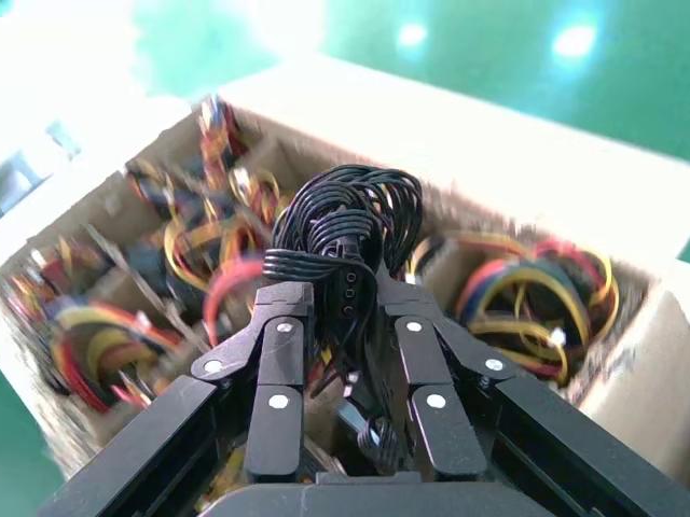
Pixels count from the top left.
The point at (159, 226) or the point at (485, 265): which one is farther away from the camera?
Answer:
I'd go with the point at (159, 226).
what is the distance from camera to the point at (455, 129) minus the distance to the point at (654, 432)
Answer:
About 12.0 centimetres further away.
For the point at (265, 137) and the point at (647, 265), whose distance to the camera is larger?
Answer:
The point at (265, 137) is further.
Could you tell me how far apart the point at (159, 226) and the point at (654, 432) really are?
Answer:
approx 38.6 centimetres
What's the depth to the point at (202, 276)?
Answer:
Its depth is about 29.6 centimetres.
